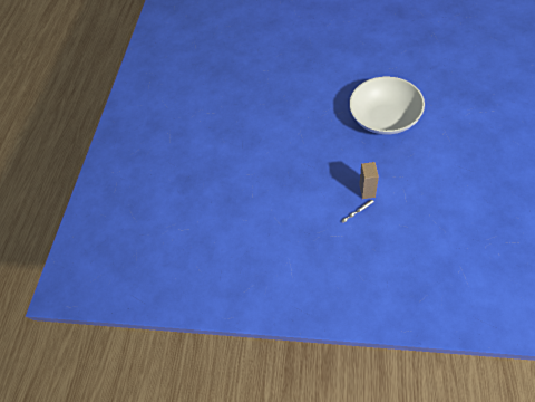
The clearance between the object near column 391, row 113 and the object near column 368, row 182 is 8.8 centimeters.
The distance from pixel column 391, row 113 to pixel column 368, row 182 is 20.4 centimeters.
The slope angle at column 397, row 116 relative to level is 1°.
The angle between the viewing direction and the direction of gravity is 31°.
